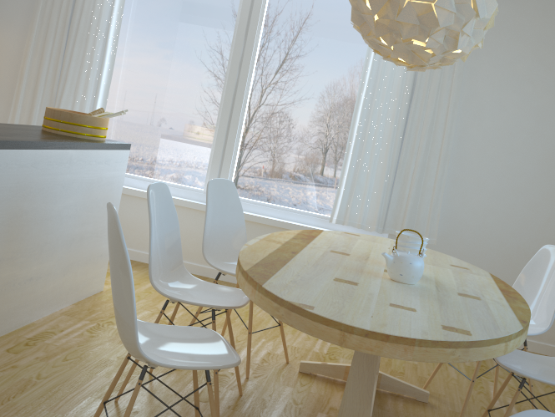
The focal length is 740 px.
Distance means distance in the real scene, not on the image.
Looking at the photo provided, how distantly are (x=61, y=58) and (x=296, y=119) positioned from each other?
6.25ft

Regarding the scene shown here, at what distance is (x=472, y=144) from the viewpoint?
531cm

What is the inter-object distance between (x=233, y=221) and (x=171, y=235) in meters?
0.77

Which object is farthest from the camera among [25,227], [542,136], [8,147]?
[542,136]

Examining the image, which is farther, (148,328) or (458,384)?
(458,384)

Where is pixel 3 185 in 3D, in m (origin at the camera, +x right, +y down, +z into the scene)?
(-1.22, -0.10, 3.35)

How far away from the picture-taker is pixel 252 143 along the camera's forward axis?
5704 millimetres

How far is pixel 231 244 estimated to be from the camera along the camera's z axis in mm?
4113

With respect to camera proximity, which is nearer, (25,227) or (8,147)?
(8,147)

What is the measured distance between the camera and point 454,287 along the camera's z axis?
308cm

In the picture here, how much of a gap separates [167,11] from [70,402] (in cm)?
355

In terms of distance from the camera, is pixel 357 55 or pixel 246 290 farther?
pixel 357 55

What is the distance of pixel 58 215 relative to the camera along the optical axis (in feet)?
12.9

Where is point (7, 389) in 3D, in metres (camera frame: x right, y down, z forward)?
(-1.08, 0.72, 3.08)

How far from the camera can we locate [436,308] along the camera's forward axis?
8.48ft

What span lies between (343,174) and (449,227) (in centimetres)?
86

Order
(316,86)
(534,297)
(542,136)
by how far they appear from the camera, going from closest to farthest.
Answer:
1. (534,297)
2. (542,136)
3. (316,86)

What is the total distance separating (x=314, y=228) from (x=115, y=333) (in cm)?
196

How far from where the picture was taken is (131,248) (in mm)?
5848

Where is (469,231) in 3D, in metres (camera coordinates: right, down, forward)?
(1.40, 0.16, 5.37)

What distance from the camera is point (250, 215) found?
5.61 m

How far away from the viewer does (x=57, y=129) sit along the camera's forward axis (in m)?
4.32

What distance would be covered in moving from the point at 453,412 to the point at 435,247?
1808mm
